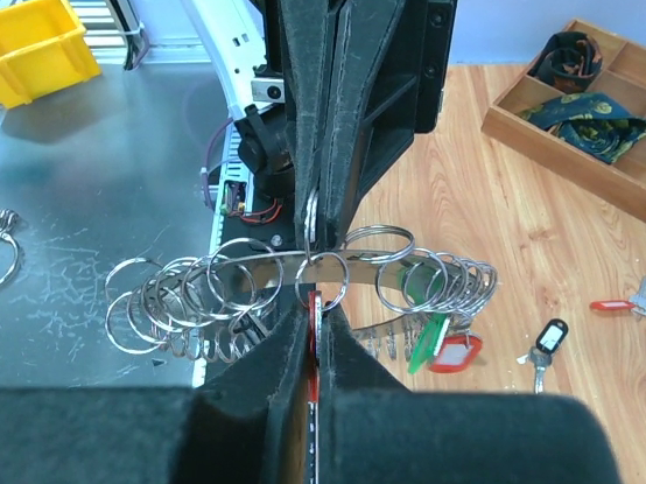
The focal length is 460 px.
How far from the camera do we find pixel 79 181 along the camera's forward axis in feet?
2.059

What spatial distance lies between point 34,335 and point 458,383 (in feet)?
1.556

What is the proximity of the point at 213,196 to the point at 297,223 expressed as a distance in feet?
1.653

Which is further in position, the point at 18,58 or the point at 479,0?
the point at 479,0

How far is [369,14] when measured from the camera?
0.418 feet

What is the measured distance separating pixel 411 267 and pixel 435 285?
13 mm

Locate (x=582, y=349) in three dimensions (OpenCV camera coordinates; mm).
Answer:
(288, 119, 489)

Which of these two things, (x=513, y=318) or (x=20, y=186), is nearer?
(x=513, y=318)

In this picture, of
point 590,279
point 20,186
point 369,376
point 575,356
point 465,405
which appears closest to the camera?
point 465,405

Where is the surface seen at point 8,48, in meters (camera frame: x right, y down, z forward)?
(-0.487, -0.300, 0.720)

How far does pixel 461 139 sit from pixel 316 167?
1.881 ft

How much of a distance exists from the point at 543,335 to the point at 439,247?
15.5cm

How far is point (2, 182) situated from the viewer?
0.629 m

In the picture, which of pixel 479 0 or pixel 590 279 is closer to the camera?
pixel 590 279

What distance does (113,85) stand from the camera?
2.378 feet

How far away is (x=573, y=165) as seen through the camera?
0.586m

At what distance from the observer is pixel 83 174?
63.4 cm

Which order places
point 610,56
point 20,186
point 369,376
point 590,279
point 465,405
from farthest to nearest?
point 610,56 > point 20,186 > point 590,279 > point 369,376 > point 465,405

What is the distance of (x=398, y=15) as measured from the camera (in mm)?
127

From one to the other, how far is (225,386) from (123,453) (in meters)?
0.049

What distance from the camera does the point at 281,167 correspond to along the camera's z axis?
0.496 metres

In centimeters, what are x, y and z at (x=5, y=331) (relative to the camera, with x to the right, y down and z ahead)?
(-36.0, 10.2, 51.8)

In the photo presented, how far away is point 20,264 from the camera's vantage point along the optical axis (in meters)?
0.563
